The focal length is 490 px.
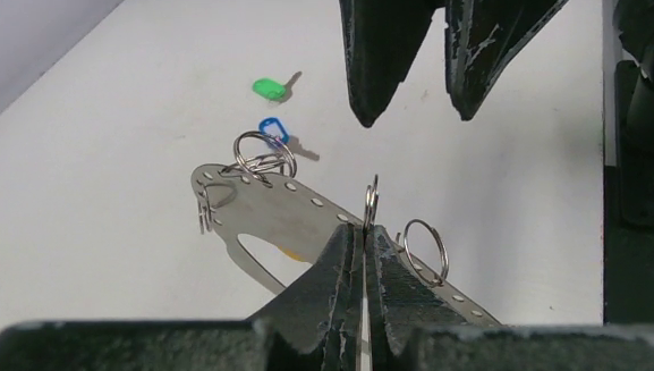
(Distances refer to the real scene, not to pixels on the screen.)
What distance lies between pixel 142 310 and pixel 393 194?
0.225 m

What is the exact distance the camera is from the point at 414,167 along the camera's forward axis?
1.440 feet

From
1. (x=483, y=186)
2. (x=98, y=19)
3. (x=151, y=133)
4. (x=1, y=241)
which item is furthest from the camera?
(x=98, y=19)

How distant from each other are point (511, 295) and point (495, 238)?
0.049 m

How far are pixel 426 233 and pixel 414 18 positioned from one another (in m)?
0.225

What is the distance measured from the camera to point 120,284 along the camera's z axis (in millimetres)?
430

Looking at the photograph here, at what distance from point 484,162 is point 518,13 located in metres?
0.266

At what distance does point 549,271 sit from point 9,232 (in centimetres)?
49.6

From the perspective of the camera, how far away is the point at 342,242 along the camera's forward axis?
12.5 centimetres

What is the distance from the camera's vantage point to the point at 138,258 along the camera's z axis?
1.461 ft

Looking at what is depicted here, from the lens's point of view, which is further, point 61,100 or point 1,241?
point 61,100

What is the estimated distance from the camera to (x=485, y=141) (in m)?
0.439

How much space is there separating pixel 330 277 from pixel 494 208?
1.046 feet

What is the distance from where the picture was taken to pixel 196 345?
3.4 centimetres

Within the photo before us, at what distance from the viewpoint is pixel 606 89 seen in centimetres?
45.1

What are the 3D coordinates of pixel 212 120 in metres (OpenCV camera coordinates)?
(-0.125, -0.071, 0.553)

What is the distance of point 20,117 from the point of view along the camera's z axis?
2.120ft

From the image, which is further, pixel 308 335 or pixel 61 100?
pixel 61 100

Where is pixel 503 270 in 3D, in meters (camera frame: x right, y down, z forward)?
(0.130, 0.062, 0.353)

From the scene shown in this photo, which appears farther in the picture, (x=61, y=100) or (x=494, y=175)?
(x=61, y=100)

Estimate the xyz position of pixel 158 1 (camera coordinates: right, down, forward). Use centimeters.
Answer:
(-26.4, -28.9, 78.9)

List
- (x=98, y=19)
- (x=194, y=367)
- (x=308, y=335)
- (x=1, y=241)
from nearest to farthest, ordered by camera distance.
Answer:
1. (x=194, y=367)
2. (x=308, y=335)
3. (x=1, y=241)
4. (x=98, y=19)

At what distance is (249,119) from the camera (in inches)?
21.22
